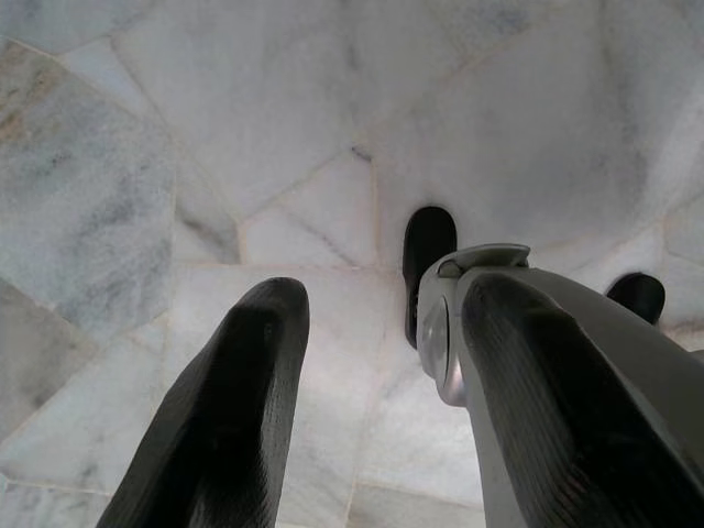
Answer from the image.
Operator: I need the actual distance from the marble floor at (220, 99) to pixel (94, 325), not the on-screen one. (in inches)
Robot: About 15.5 in apart.
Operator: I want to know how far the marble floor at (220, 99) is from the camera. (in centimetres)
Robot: Looks like 63.1 cm.
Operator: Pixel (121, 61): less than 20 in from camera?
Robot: No
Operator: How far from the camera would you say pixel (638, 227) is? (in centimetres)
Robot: Around 61.5 cm.
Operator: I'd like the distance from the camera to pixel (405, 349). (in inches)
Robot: Estimated at 25.7 in.
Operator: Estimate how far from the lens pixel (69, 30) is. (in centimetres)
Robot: About 64.0 cm from the camera.
